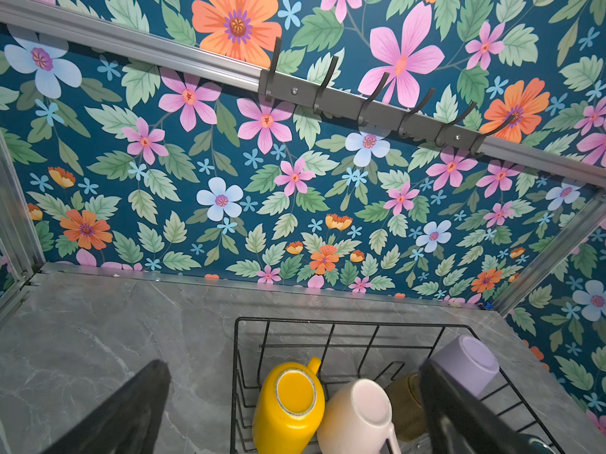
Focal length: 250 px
What's the range from the camera to point (133, 280)? Measure in centimetres. Round it.
About 51cm.

Give the depth of point (449, 257) relative to the camera. Measure in centimetres. Round it.
About 67cm.

How far away from the viewer does point (366, 404) sit? Measure in centimetres. Round it.
About 31cm.

What is the depth value of point (437, 419)? Measure in centimetres. Round it.
About 9cm.

How long would a straight line from point (449, 257) to point (44, 374) be? Measure in centimetres. Round it.
About 83cm.

